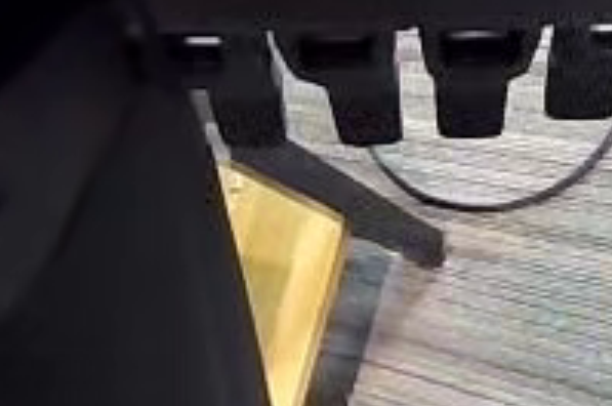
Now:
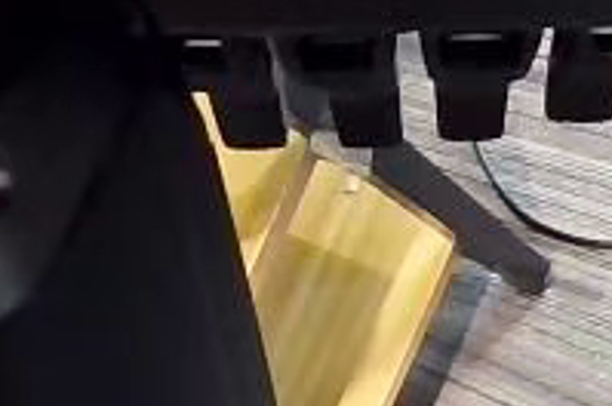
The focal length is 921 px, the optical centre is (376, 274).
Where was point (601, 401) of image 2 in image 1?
[510, 360]
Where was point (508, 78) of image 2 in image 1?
on the gripper
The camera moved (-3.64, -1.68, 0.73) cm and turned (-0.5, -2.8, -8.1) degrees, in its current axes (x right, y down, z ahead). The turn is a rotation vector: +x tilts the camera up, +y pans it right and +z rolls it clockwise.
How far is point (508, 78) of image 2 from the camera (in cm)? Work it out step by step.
Same point in image 1: it moves with the camera, so can't triangulate
Depth by eye ≈ 10.0 cm
